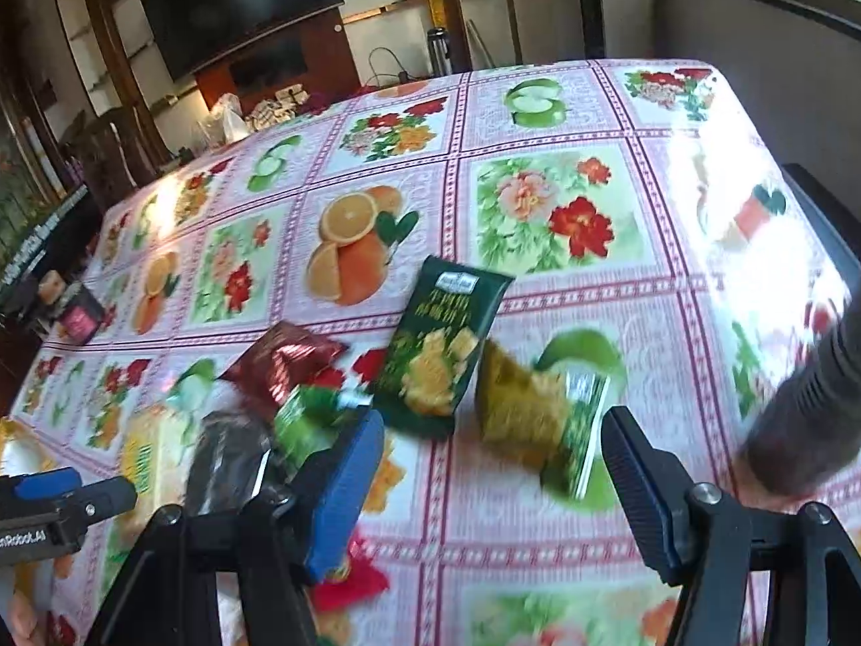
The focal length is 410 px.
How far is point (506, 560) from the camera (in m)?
0.137
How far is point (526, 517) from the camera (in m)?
0.148
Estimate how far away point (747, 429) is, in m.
0.151
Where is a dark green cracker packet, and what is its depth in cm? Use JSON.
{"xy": [435, 348], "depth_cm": 19.5}
